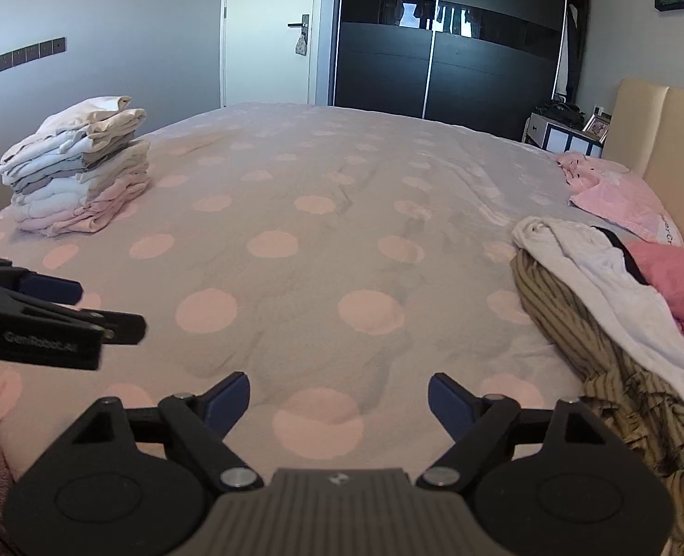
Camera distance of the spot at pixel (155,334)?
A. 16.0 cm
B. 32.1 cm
B.
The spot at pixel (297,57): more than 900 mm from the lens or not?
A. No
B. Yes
B.
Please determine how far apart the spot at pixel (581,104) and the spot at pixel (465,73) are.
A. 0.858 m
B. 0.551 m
A.
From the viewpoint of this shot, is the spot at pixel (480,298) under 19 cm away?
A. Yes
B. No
B.
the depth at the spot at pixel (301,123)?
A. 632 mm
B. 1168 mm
B.
